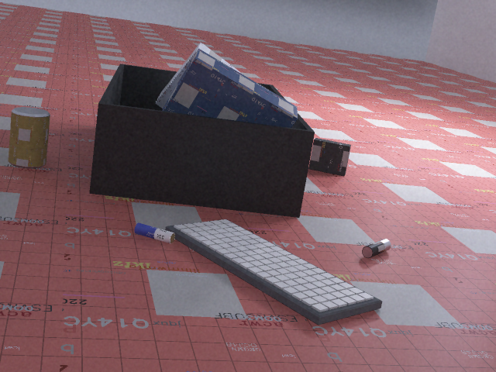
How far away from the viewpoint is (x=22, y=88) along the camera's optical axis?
2.30 meters

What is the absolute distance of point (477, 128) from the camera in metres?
2.98

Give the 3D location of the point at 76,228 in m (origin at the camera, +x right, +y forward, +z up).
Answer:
(-0.275, 1.193, -0.068)

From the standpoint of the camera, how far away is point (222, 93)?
1.40 metres

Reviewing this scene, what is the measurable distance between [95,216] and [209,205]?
0.779ft

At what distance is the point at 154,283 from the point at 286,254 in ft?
0.78

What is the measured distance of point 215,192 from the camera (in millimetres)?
1402

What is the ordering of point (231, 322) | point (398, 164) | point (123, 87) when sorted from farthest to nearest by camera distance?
point (398, 164) > point (123, 87) > point (231, 322)

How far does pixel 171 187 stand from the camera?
139.1 cm

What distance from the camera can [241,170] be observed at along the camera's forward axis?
139.5cm

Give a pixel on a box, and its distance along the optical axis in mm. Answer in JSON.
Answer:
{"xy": [329, 156], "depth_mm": 1821}

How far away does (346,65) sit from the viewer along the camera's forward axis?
4.86 meters

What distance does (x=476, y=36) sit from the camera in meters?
5.68

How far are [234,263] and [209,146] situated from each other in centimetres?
33.2

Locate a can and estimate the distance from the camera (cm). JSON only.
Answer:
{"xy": [29, 137], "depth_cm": 145.4}

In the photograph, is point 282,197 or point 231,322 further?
point 282,197

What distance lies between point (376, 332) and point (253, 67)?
3038 millimetres

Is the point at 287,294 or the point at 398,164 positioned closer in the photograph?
the point at 287,294

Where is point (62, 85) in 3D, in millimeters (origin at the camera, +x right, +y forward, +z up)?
(-615, 2464, 333)
